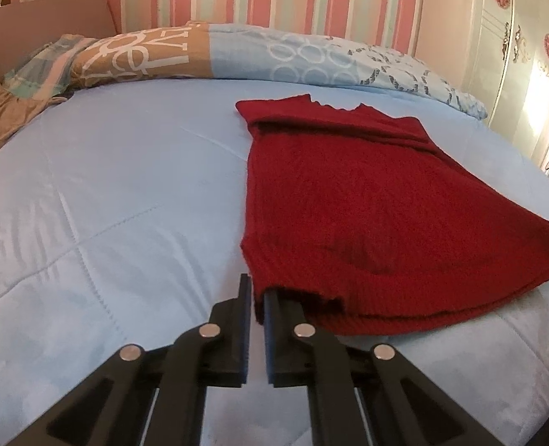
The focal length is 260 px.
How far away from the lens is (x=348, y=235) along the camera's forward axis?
0.23 metres

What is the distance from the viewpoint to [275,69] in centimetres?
71.5

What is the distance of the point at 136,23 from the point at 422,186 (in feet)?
6.40

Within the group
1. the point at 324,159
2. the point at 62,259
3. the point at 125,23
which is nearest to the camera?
the point at 62,259

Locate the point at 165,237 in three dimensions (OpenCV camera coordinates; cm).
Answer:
(-10.3, 1.5, 22.9)

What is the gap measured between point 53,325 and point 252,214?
0.21 metres

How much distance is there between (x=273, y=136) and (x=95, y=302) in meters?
0.33

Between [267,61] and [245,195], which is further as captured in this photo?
[267,61]

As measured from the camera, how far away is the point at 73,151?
1.113 ft

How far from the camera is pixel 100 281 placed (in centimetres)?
18.0

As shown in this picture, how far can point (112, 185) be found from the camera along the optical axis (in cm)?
27.9

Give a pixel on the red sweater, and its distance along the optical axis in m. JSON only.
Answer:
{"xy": [359, 206], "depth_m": 0.274}

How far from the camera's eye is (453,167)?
40.6 centimetres

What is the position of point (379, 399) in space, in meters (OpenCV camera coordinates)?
(0.030, 0.049, 0.055)

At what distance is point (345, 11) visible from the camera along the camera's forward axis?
1.27m

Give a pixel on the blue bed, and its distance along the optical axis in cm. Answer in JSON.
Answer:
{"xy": [86, 198], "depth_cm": 25.4}

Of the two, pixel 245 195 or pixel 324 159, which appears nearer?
pixel 245 195

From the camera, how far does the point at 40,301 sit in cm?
14.9

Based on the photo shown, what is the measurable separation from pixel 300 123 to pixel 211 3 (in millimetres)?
1539
